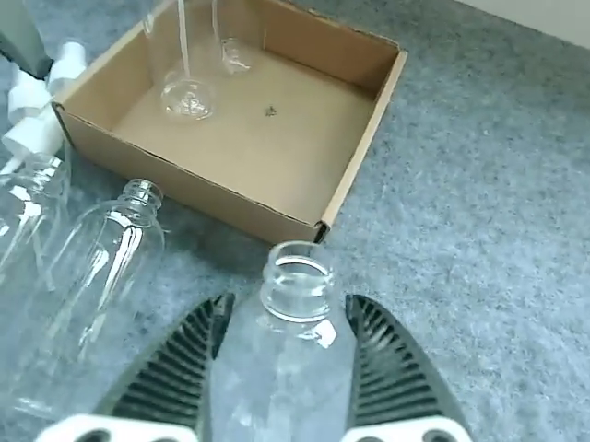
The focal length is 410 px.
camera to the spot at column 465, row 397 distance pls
207 mm.

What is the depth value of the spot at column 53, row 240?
213 mm.

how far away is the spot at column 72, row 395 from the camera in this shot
180 mm.

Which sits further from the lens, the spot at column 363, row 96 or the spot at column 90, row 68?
The spot at column 363, row 96.

